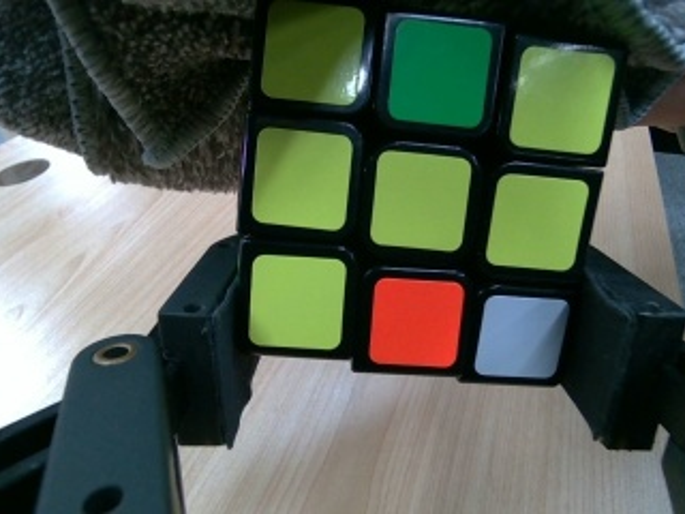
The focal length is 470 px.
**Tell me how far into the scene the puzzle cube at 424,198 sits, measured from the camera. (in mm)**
Roughly 78 millimeters from the viewpoint.

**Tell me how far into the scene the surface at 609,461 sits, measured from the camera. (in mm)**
Roughly 172 millimeters from the viewpoint.

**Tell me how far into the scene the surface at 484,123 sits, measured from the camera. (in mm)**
Roughly 75 millimeters from the viewpoint.

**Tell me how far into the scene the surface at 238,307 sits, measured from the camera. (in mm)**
Roughly 83 millimeters from the viewpoint.

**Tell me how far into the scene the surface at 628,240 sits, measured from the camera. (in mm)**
Roughly 266 millimeters from the viewpoint.

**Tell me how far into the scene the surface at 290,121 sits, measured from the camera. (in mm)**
Roughly 75 millimeters from the viewpoint.

